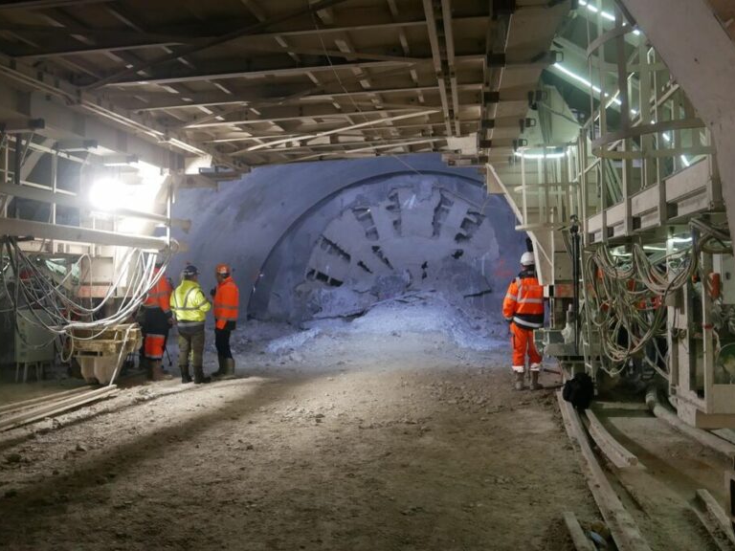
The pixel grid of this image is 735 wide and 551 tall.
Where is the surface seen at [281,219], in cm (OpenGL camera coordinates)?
(-212, 139, -1606)

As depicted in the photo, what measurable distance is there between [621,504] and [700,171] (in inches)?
84.7

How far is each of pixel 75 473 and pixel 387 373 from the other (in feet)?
18.3

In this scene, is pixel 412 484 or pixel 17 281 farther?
pixel 17 281

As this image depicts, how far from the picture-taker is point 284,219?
16192 mm

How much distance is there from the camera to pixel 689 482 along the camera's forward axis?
5150mm

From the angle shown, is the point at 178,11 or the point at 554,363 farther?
the point at 554,363

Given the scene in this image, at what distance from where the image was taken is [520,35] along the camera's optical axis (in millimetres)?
4925

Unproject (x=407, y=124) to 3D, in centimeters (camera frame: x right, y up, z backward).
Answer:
(47, 180, -781)

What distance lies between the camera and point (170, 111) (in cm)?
713

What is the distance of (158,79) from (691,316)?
5.21 metres

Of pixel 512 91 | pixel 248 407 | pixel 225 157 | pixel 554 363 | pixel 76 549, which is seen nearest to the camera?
pixel 76 549

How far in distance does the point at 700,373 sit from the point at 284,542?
4116 mm

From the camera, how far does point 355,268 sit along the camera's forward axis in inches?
668

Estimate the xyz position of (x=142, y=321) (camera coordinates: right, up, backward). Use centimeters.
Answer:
(-357, -74, -1016)

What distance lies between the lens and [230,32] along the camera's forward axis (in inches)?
202

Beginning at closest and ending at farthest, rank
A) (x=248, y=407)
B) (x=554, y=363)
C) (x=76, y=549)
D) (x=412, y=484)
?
(x=76, y=549) → (x=412, y=484) → (x=248, y=407) → (x=554, y=363)

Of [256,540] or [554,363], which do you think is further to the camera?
[554,363]

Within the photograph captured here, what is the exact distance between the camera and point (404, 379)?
945 cm

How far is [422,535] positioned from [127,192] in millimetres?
6554

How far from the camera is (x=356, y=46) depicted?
18.8 feet

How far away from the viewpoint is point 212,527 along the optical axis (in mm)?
4020

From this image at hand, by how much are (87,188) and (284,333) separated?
27.5ft
